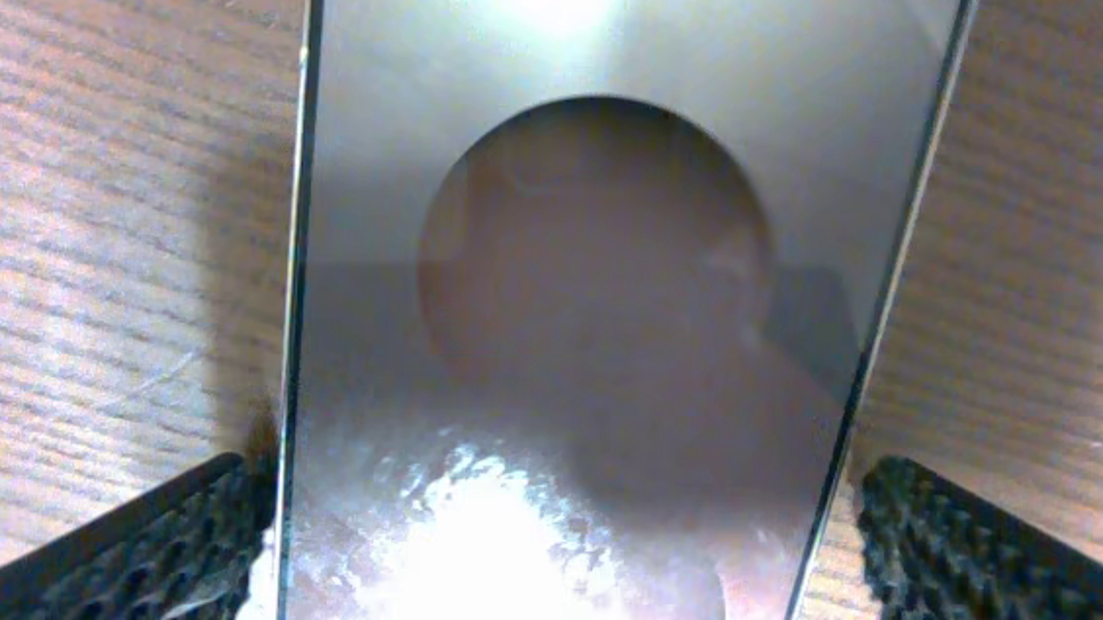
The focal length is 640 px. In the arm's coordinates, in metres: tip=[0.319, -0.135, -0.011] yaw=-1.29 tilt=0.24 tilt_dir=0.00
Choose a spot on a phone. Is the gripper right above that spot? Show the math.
Phone: at (624, 98)
Going straight down, the gripper lands at: (559, 483)
Error right in the picture ~ 0.008 m
Error up in the picture ~ 0.057 m
Picture right, in the arm's axes = (cos(yaw), sin(yaw)) = (cos(-1.29), sin(-1.29)) = (0.277, -0.961)
Picture up, in the arm's axes = (-sin(yaw), cos(yaw)) = (0.961, 0.277)
Move = error right * picture right + error up * picture up = 0.008 * (0.277, -0.961) + 0.057 * (0.961, 0.277) = (0.057, 0.008) m
Target = tip + move = (0.319, -0.135) + (0.057, 0.008) = (0.376, -0.127) m
Length of the move = sqrt(0.057**2 + 0.008**2) = 0.058 m
Lined up (within 0.02 m)? 0.058 >= 0.02, so no
